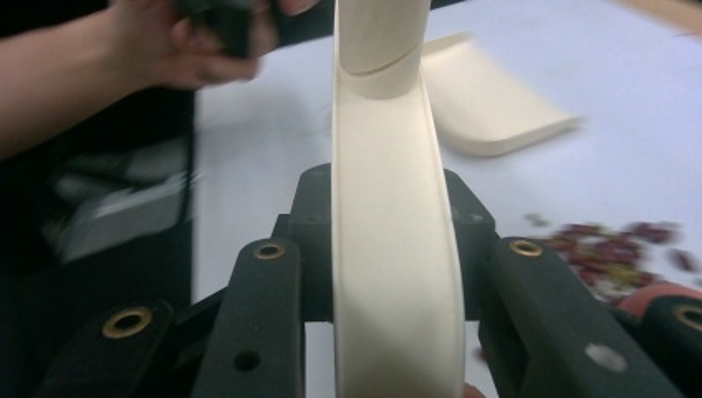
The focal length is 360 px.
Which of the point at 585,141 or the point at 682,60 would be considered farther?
the point at 682,60

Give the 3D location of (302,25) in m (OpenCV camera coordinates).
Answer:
(-0.064, -0.229, 0.476)

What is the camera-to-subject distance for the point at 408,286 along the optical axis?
0.228ft

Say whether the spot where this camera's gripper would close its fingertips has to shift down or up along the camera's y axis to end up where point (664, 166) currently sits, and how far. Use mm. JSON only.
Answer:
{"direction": "up", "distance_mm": 29}

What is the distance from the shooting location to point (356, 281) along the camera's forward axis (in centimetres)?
7.0

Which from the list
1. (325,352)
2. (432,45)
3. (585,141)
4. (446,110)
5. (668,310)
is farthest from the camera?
(432,45)

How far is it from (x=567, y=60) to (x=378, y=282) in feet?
1.272

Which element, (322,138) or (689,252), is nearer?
(689,252)

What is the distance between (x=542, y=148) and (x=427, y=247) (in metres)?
0.254

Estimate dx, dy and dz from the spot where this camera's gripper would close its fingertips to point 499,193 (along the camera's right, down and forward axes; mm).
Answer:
(98, -10, 146)

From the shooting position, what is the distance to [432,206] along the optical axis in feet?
0.252

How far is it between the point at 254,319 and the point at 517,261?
50 mm

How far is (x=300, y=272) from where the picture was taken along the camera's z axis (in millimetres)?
68

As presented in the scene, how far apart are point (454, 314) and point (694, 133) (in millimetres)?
322

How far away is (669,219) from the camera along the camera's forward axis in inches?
8.89

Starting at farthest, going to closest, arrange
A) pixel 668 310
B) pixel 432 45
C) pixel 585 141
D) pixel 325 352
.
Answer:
pixel 432 45 → pixel 585 141 → pixel 325 352 → pixel 668 310

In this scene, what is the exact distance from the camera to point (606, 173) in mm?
257

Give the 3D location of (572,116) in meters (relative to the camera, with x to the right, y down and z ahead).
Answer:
(0.172, -0.063, 0.277)

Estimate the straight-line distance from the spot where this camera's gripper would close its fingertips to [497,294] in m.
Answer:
0.046

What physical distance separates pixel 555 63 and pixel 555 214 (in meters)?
0.197

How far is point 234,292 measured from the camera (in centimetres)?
6.2

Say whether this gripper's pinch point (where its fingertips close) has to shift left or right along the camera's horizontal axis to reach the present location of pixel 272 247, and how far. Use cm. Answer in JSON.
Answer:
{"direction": "left", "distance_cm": 2.5}

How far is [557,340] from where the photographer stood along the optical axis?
51mm

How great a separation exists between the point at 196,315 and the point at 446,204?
5.5 centimetres

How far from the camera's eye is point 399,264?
71 millimetres

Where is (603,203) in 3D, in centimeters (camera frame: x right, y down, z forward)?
(17.0, 0.3, 24.0)

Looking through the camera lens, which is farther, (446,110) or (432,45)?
(432,45)
